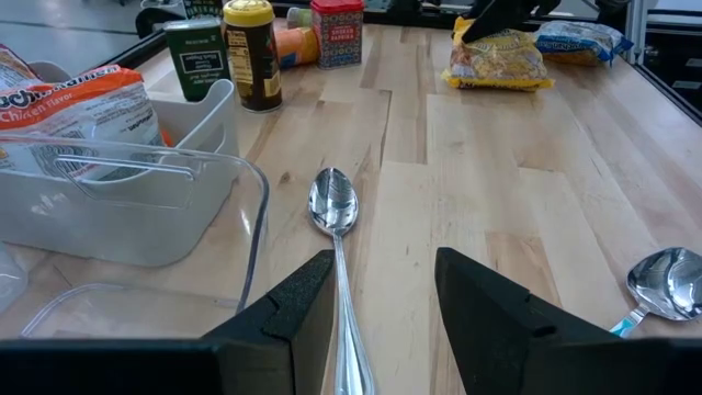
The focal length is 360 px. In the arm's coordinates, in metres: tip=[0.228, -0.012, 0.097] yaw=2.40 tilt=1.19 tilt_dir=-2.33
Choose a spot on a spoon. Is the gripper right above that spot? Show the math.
Spoon: pixel (335, 209)
Where the gripper would land: below the picture
Gap right in the picture ≈ -0.023 m
Gap up in the picture ≈ 0.128 m
Picture right, in the arm's axes = (cos(yaw), sin(yaw)) = (cos(2.40), sin(2.40)) = (-0.737, 0.675)
Picture up, in the arm's axes = (-sin(yaw), cos(yaw)) = (-0.675, -0.737)
Move = gap right × picture right + gap up × picture up = -0.023 × (-0.737, 0.675) + 0.128 × (-0.675, -0.737) = (-0.069, -0.110) m
New position = tip + move = (0.228, -0.012) + (-0.069, -0.110) = (0.159, -0.122) m
Length of the move = √((-0.069)² + (-0.110)²) = 0.130 m
Lined up (within 0.02 m)? 0.130 ≥ 0.02, so no
